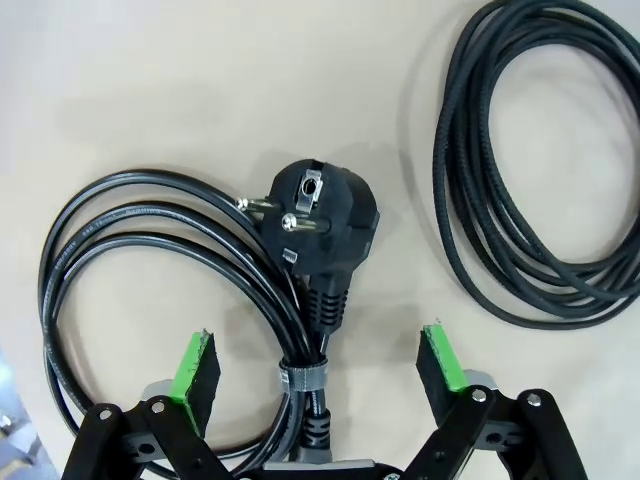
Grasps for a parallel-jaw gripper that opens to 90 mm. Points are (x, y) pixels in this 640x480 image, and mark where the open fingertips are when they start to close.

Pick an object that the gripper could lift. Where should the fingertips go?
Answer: [[246, 247], [390, 175]]

